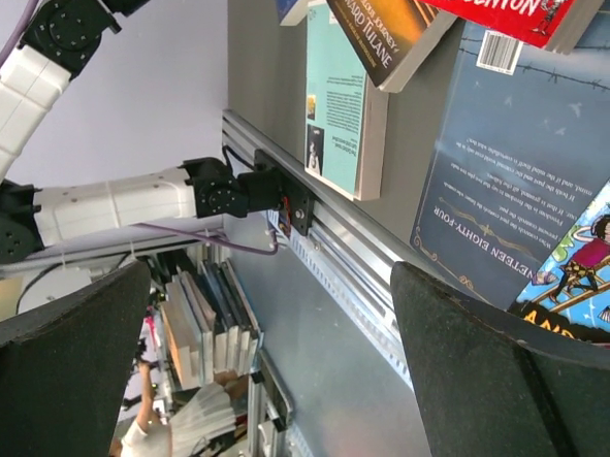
(1) From the tips of the fingers, how far is it to the red book in millimeters?
Solution: 196
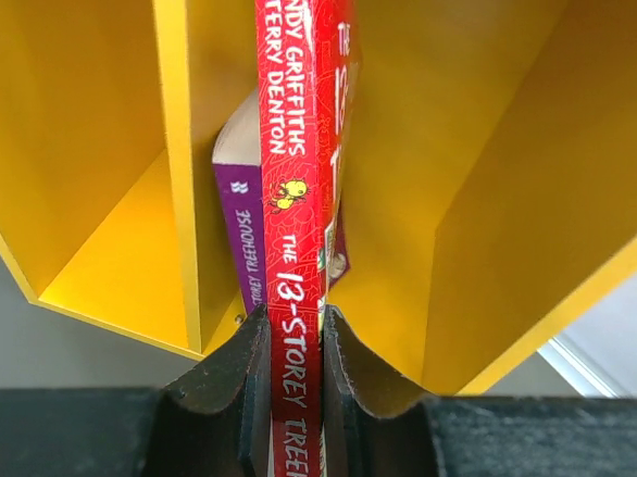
(2) From the tips of the fingers, how far is it to the red book in millimeters?
Solution: 85
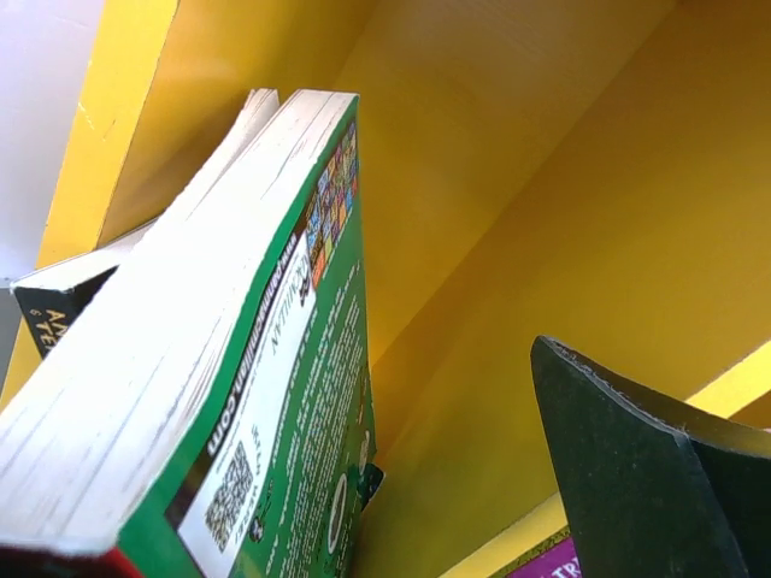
(3) From the tips of the fingers, how far is it to the black book in millimeters?
Solution: 91
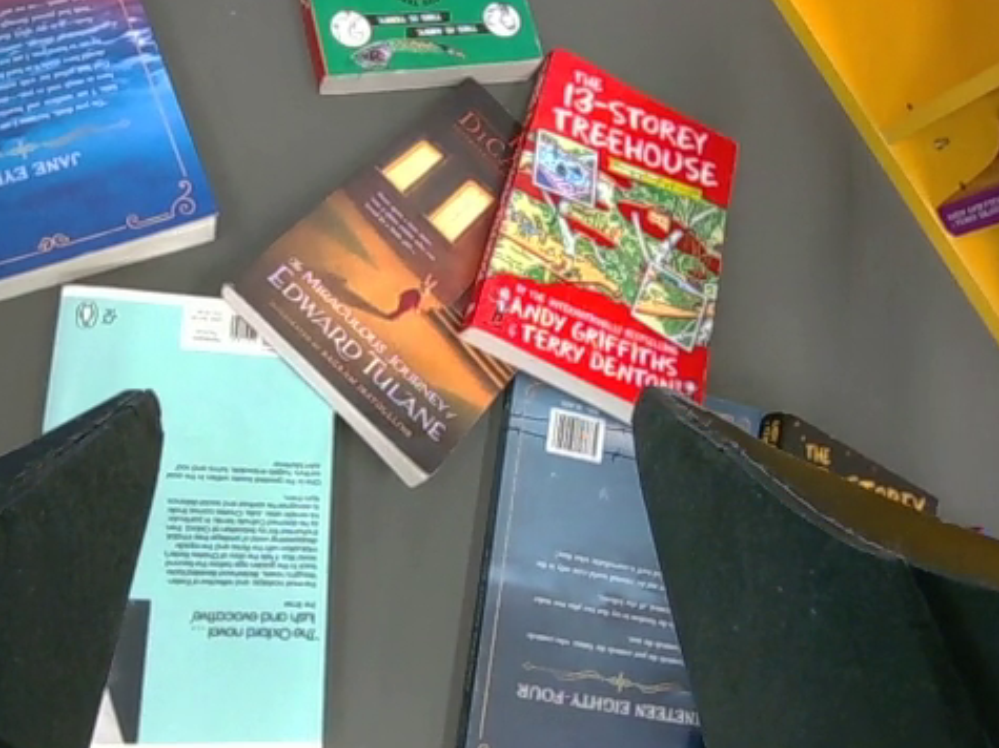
(4) From the tips of the fingers, how far is it to the red book in millimeters?
Solution: 306
